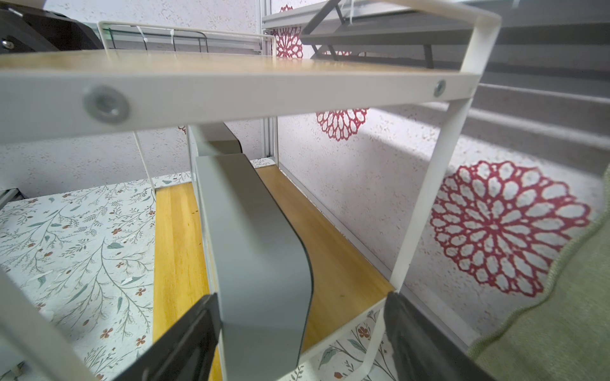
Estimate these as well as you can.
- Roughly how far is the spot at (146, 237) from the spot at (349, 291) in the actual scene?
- 47.4 centimeters
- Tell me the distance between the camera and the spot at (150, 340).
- 30.6 centimeters
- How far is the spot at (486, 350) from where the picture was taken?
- 21.7 centimeters
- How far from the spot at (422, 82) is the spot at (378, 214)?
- 40.1 centimeters
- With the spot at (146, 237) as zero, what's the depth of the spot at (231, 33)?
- 19.2 centimeters
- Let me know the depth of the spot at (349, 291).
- 20.3 centimeters
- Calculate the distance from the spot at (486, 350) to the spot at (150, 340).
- 42.0 centimeters
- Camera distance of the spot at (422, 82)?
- 9.8 centimeters
